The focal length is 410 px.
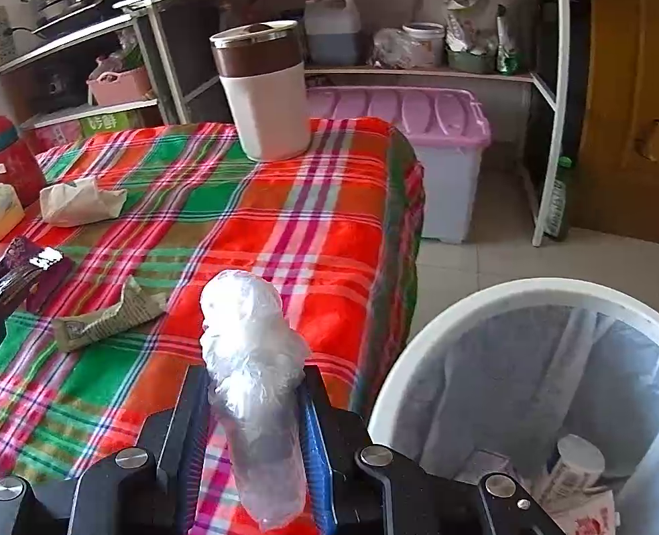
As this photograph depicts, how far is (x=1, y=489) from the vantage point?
0.05 meters

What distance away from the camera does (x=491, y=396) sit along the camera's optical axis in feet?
0.90

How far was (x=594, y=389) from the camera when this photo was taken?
0.26 m

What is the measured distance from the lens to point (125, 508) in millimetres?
58

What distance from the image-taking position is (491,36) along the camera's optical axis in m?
0.97

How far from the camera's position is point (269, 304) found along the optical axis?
0.401ft

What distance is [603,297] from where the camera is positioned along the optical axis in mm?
236

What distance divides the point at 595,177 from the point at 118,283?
3.886 ft

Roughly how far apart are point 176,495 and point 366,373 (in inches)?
6.85

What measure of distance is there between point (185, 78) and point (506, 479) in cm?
120.1

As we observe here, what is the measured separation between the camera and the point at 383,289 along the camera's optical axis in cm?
28.6

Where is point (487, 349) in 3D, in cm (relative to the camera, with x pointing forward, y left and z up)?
(25.6, -10.6, -5.2)

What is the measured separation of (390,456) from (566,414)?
11.02 inches

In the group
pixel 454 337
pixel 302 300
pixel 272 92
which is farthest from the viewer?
pixel 272 92

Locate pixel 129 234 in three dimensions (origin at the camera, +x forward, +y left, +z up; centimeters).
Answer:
(33.4, 17.5, 3.1)

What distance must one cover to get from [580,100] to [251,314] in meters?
1.17

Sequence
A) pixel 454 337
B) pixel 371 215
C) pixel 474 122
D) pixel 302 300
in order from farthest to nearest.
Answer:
pixel 474 122 → pixel 371 215 → pixel 302 300 → pixel 454 337

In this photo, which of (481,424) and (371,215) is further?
(371,215)

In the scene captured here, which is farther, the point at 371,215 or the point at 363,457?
the point at 371,215

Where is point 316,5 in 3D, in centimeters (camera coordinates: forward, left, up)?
(103.2, 0.1, 76.3)

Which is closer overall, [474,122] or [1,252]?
[1,252]

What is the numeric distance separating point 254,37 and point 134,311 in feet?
0.85

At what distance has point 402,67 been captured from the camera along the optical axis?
3.507ft
